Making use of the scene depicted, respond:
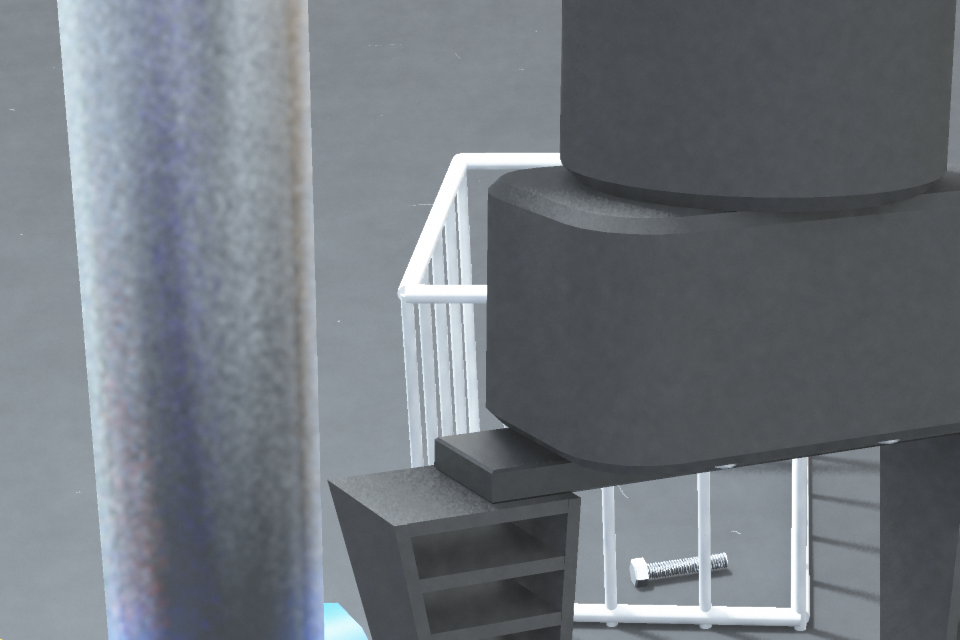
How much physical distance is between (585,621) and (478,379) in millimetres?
306

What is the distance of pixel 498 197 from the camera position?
0.41 meters

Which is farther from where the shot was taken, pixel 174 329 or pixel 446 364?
pixel 446 364

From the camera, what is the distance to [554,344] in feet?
1.30

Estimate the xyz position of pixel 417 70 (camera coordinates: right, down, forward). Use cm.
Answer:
(-5.4, -21.5, 204.7)

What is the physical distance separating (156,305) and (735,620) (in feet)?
1.89

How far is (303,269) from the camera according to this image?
64.1 cm

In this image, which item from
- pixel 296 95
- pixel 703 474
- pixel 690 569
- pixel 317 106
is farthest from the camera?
pixel 317 106

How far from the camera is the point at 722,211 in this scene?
0.39 m

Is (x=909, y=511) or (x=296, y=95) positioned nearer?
(x=909, y=511)

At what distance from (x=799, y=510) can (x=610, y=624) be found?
11.1 cm

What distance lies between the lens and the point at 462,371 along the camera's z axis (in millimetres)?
1268

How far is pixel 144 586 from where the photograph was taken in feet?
2.21

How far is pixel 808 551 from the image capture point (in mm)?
1199

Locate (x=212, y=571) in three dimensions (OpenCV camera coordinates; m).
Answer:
(-0.075, 0.070, 0.664)

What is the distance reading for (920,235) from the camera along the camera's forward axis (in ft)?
1.33

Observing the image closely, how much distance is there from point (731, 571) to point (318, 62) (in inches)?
39.03
